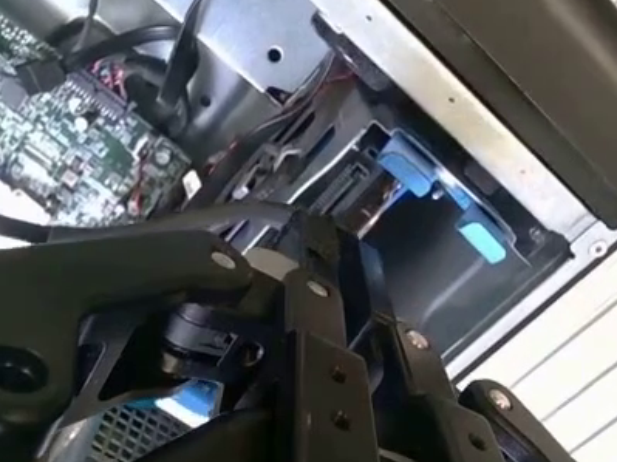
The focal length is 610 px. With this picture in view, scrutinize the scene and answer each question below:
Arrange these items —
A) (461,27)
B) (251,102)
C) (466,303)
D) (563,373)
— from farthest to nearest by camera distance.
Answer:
1. (563,373)
2. (251,102)
3. (466,303)
4. (461,27)

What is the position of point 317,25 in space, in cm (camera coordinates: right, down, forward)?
(0.3, -5.9, 18.2)

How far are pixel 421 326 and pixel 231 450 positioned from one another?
15.4cm

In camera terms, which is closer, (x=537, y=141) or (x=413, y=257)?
(x=537, y=141)

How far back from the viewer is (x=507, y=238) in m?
0.18

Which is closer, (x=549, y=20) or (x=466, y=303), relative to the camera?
(x=549, y=20)

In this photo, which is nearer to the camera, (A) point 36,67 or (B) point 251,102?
(A) point 36,67

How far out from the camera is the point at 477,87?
6.04 inches

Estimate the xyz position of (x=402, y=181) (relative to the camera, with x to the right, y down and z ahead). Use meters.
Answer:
(0.027, -0.014, 0.174)

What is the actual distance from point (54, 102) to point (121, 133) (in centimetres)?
3.4

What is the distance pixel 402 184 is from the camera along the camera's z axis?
18.5 centimetres

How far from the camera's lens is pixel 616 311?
14.69 inches

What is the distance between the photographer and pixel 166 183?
31.5 cm

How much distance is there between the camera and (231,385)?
10.5cm

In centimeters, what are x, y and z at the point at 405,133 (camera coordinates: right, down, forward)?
(2.7, -2.7, 17.3)

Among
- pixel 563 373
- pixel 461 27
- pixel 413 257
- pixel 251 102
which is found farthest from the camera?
pixel 563 373

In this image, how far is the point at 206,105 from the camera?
1.031 ft

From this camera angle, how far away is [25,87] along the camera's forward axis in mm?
272

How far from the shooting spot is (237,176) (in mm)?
233

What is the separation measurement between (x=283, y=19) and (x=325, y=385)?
0.519 ft

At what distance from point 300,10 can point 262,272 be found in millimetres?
125

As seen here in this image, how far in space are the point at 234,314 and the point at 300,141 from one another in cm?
11.5

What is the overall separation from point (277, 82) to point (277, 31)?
1.7 cm
